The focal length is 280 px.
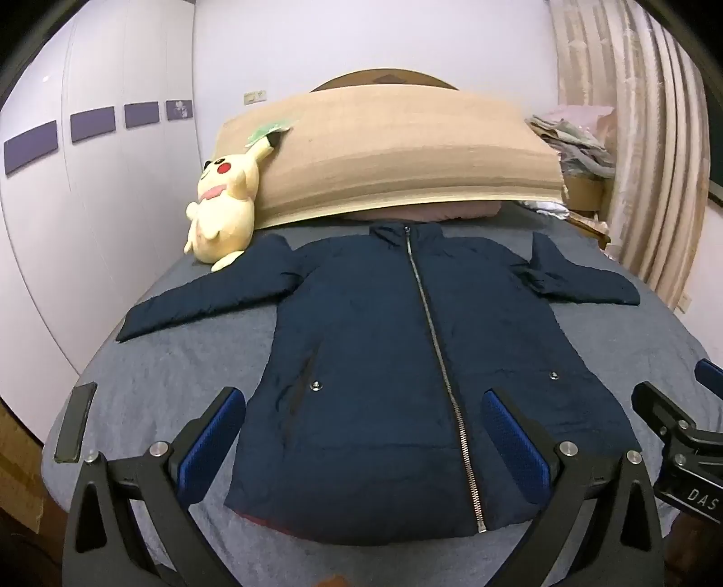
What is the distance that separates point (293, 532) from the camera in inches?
6.68

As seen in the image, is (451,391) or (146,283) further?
(146,283)

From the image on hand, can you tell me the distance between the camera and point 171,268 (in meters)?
0.64

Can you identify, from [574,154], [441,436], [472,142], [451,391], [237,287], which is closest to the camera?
[441,436]

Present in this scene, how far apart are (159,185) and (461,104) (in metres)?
1.65

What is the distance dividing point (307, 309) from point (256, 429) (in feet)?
0.69

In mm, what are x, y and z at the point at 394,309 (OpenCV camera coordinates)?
(50, 0, 417)

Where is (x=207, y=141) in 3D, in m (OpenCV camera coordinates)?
(-1.147, -1.253, 1.545)

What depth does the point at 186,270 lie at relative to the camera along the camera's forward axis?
1.982 ft

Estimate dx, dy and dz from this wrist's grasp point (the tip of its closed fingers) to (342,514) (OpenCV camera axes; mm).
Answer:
(-16, 134, 51)

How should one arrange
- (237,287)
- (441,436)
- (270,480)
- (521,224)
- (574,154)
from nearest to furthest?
(270,480) < (441,436) < (237,287) < (521,224) < (574,154)

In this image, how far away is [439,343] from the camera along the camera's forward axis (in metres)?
0.36

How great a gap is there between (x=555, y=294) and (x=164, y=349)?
0.69 metres

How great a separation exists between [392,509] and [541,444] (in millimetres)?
174

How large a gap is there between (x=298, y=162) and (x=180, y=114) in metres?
1.50

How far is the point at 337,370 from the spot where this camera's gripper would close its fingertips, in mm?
196

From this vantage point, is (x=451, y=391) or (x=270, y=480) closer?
(x=270, y=480)

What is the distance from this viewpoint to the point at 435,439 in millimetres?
235

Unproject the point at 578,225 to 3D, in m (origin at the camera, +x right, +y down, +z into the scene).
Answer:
(1.108, -0.426, 1.041)

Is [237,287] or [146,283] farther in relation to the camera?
[146,283]

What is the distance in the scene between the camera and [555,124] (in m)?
1.03

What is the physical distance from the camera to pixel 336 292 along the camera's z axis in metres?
0.45

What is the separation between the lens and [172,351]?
36.2cm

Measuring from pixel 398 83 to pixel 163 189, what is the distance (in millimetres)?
1614

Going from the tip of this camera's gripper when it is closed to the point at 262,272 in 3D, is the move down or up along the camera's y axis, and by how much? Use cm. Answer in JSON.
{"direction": "up", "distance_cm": 10.0}

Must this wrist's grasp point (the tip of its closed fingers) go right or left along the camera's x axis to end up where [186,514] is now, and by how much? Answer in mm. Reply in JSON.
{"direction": "left", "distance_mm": 42}

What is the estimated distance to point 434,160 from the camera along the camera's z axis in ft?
2.11
